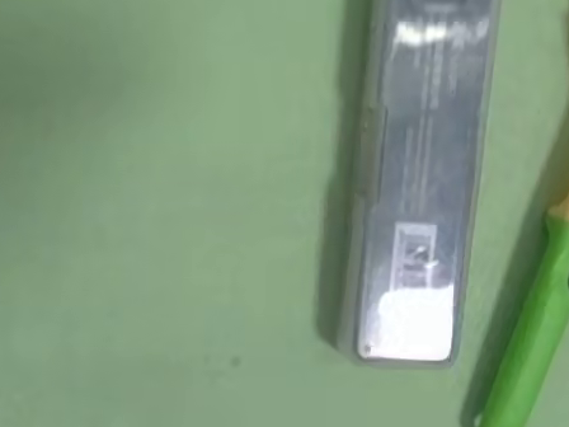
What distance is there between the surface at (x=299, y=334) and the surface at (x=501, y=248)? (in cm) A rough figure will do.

About 7 cm apart.

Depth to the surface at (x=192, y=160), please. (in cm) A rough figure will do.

It's 24 cm away.

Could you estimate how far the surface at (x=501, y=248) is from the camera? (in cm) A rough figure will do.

Maybe 27 cm.

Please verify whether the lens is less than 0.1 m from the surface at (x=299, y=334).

no

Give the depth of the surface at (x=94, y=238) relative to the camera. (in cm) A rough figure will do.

It's about 24 cm away.

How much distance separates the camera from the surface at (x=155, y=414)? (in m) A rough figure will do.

Maybe 0.25 m.

